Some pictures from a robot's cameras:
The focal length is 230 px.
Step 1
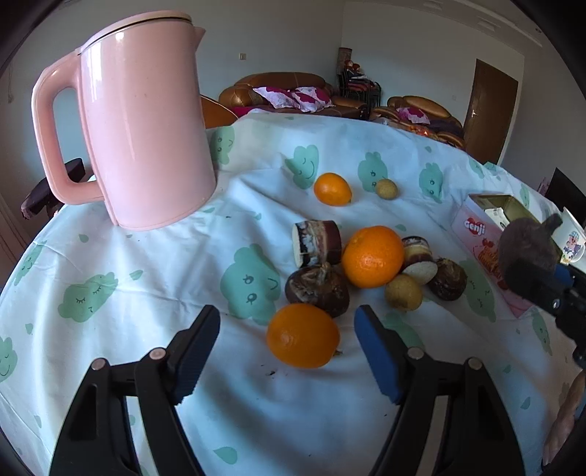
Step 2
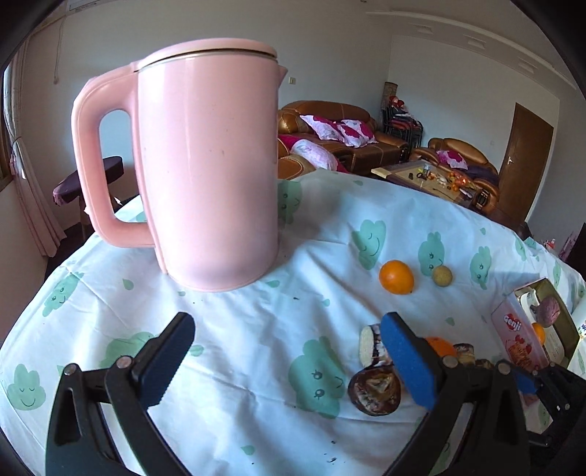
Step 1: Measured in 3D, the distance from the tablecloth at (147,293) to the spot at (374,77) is 473.0 cm.
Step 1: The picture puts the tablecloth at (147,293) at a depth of 14.3 cm.
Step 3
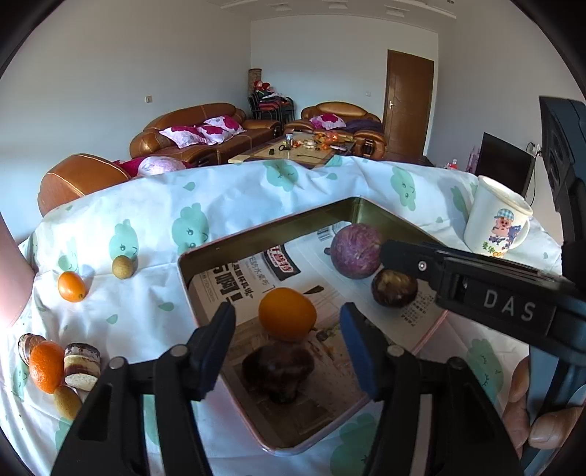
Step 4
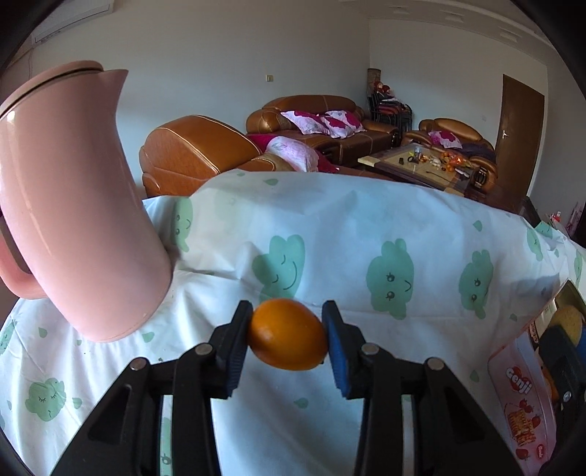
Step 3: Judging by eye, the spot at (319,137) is 193.7 cm from the camera.
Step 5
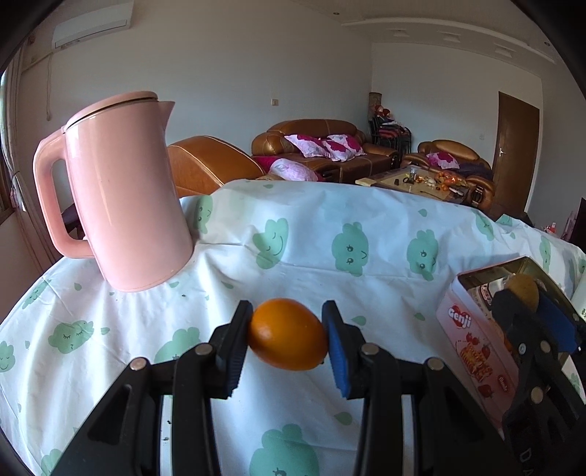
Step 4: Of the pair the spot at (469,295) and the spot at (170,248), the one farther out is the spot at (170,248).
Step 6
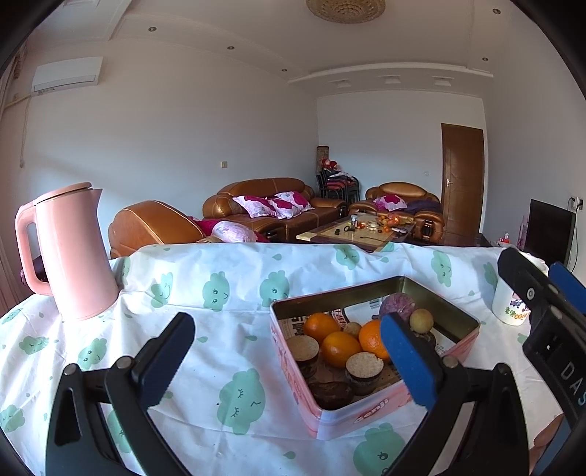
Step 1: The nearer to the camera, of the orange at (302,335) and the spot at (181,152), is the orange at (302,335).
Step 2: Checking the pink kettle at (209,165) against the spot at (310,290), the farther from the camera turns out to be the spot at (310,290).
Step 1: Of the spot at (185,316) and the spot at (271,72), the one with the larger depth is the spot at (271,72).
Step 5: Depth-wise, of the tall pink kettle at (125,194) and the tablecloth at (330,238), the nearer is the tall pink kettle.
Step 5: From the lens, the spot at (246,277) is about 23.3 cm away.
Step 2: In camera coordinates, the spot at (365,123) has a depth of 288.1 cm.
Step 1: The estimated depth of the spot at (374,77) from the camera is 305.0 cm.
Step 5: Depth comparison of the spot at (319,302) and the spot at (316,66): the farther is the spot at (316,66).
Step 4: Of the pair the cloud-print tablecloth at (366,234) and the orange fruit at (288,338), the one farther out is the cloud-print tablecloth.
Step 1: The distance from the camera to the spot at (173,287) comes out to 14.9 cm.
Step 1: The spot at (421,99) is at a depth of 263.8 cm.
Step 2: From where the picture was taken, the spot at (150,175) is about 14.2 cm away.
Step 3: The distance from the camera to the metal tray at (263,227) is 19.1 cm.
